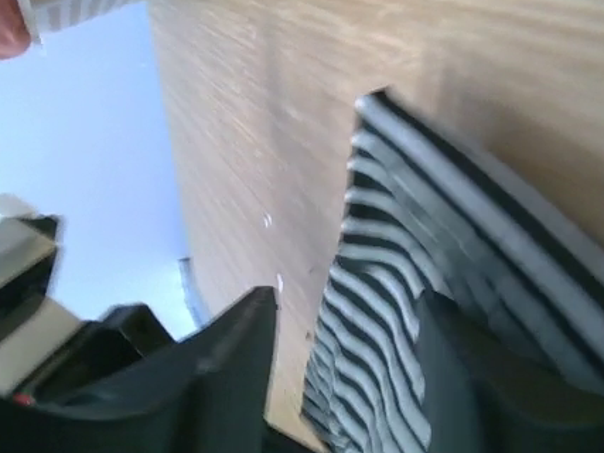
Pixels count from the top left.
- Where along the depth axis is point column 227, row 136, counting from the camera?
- It's 40.0 centimeters away.
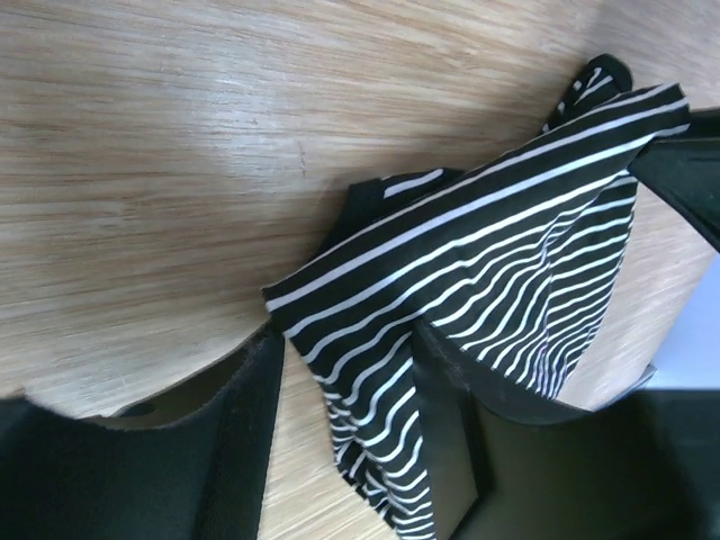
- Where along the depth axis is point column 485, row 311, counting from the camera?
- It's 16.7 centimeters away.
